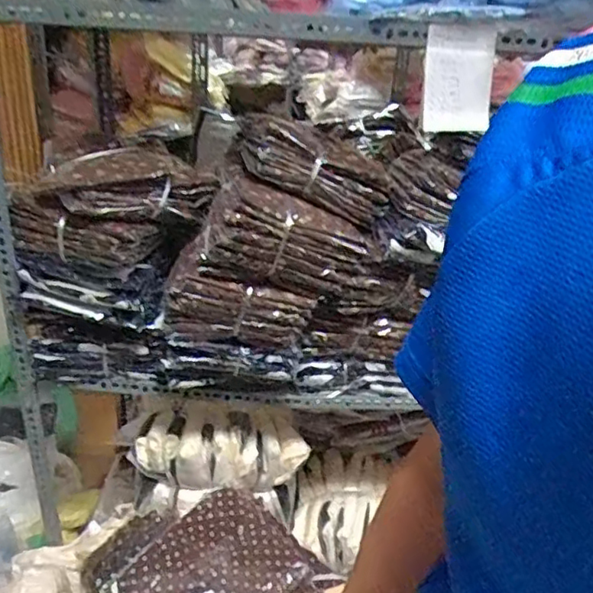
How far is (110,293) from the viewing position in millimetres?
1062

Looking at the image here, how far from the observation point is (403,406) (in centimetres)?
128.2

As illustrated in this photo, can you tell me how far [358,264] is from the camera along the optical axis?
1.047 m

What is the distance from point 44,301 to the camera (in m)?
1.096

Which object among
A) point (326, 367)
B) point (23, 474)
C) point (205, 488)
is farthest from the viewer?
point (23, 474)

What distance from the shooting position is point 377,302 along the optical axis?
43.86 inches

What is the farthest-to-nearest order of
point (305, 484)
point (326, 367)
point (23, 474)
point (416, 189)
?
point (23, 474) → point (305, 484) → point (326, 367) → point (416, 189)

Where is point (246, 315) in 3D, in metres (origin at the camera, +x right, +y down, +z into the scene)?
(-0.087, 0.034, 1.060)

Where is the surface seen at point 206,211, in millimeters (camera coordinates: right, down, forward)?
(-169, -160, 1152)

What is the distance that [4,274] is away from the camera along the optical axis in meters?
1.096

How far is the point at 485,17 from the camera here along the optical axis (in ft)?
3.098

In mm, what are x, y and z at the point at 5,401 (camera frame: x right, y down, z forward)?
(-1014, 367, 2134)

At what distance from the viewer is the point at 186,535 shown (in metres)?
1.223

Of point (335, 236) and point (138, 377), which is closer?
point (335, 236)

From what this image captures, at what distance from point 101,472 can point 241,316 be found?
134.0 centimetres

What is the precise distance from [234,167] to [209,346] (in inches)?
13.14

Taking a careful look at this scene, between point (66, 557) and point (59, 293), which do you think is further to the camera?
point (66, 557)

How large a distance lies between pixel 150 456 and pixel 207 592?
0.300m

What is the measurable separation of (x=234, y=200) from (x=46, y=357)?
49.8 cm

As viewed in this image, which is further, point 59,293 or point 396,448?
point 396,448

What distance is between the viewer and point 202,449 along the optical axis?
1.299 m

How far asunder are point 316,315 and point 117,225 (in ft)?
1.229

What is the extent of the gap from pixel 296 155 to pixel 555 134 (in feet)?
2.714
